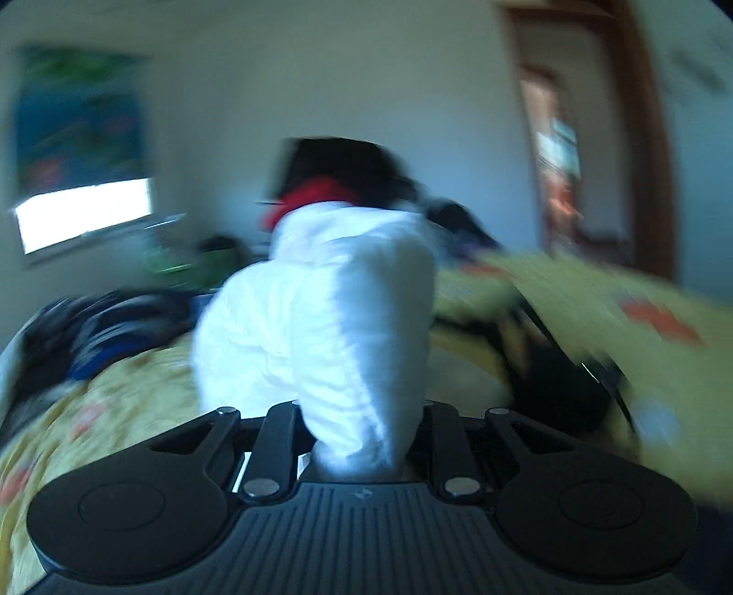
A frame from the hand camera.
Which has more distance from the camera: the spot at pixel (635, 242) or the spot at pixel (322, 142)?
the spot at pixel (635, 242)

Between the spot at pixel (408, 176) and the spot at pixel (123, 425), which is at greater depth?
the spot at pixel (408, 176)

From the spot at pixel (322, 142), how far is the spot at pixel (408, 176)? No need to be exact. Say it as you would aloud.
sixty-five centimetres

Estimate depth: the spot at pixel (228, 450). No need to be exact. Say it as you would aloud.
eight centimetres

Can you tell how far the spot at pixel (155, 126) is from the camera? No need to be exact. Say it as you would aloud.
two hundred seventeen centimetres

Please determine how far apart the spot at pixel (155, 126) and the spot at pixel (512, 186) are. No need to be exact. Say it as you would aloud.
two hundred seventy-six centimetres

